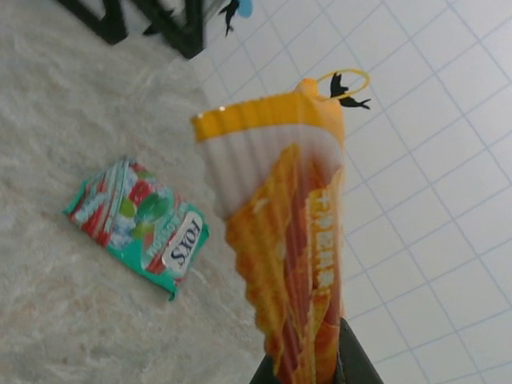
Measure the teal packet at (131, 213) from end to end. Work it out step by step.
Real size ≈ 15.0 cm
Opposite edges: (88, 179), (192, 261)
Size in pixels = √((192 - 88)² + (261 - 179)²) = 132 px
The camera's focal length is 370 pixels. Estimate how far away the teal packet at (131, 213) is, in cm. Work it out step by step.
Depth = focal length · real size / size in pixels = 370 · 15.0 / 132 = 42.0 cm
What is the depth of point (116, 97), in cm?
55.2
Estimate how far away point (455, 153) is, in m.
0.552
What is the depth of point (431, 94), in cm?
56.8
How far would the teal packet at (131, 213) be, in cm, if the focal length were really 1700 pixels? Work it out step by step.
Depth = focal length · real size / size in pixels = 1700 · 15.0 / 132 = 193.2 cm
